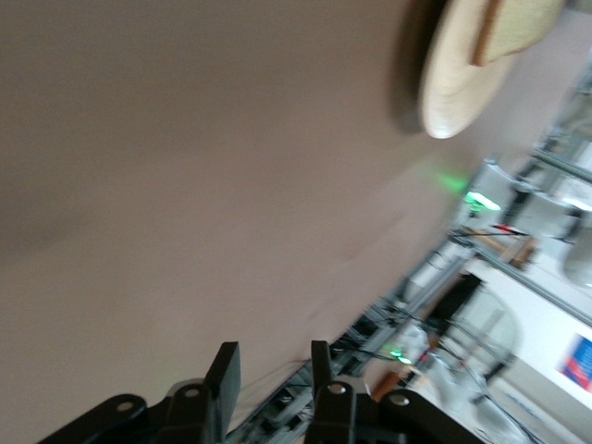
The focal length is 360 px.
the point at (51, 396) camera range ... 329 mm.
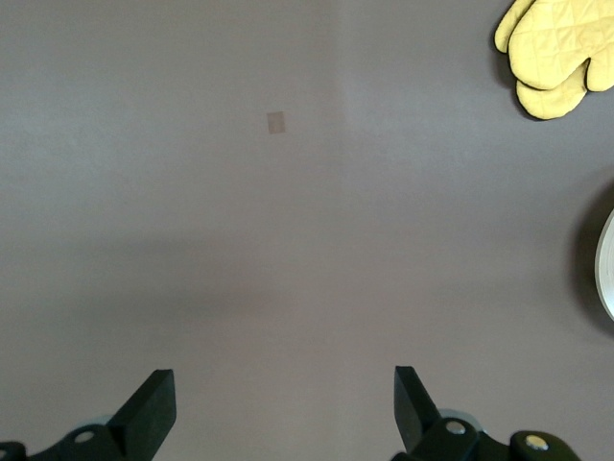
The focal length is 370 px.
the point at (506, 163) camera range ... 557 mm.
